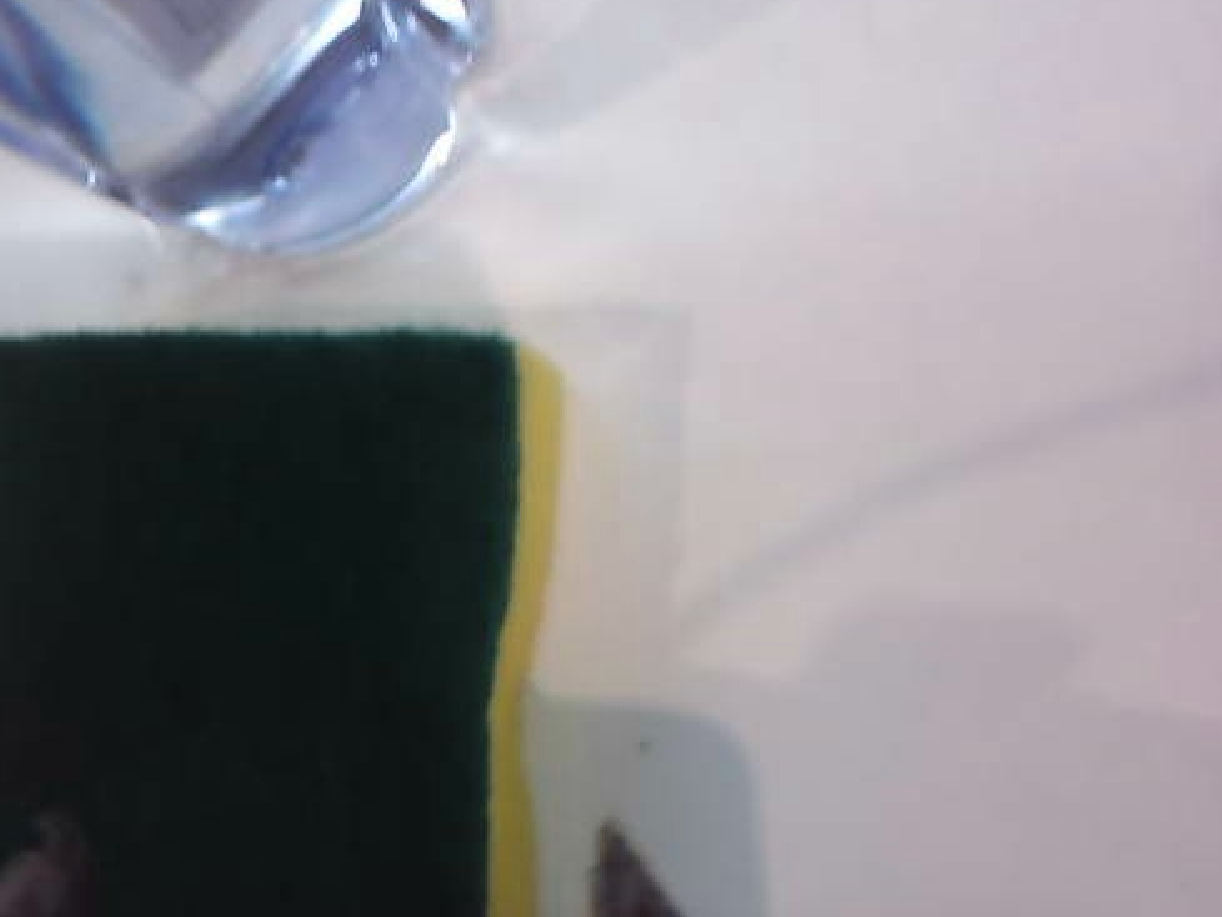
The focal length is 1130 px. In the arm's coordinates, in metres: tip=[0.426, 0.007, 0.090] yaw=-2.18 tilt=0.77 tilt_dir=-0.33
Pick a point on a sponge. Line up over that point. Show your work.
Sponge: at (243, 655)
Spot straight below the gripper: (484, 769)
Offset right in the image ≈ -0.029 m
Offset up in the image ≈ 0.013 m
Image right, in the arm's axes = (cos(yaw), sin(yaw)) = (cos(-2.18), sin(-2.18)) = (-0.572, -0.820)
Image up, in the arm's axes = (-sin(yaw), cos(yaw)) = (0.820, -0.572)
Move = offset right × image right + offset up × image up = -0.029 × (-0.572, -0.820) + 0.013 × (0.820, -0.572) = (0.027, 0.016) m
New position = tip + move = (0.426, 0.007) + (0.027, 0.016) = (0.453, 0.023) m
Length of the move = √(0.027² + 0.016²) = 0.031 m
Lined up before the move (within 0.02 m)? 0.031 ≥ 0.02, so no
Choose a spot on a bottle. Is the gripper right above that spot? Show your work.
Bottle: at (218, 28)
Spot straight below the gripper: (484, 769)
Offset right in the image ≈ -0.015 m
Offset up in the image ≈ 0.075 m
Image right, in the arm's axes = (cos(yaw), sin(yaw)) = (cos(-2.18), sin(-2.18)) = (-0.572, -0.820)
Image up, in the arm's axes = (-sin(yaw), cos(yaw)) = (0.820, -0.572)
Move = offset right × image right + offset up × image up = -0.015 × (-0.572, -0.820) + 0.075 × (0.820, -0.572) = (0.070, -0.031) m
New position = tip + move = (0.426, 0.007) + (0.070, -0.031) = (0.496, -0.024) m
Length of the move = √(0.070² + (-0.031)²) = 0.077 m
Lined up (within 0.02 m)? 0.077 ≥ 0.02, so no
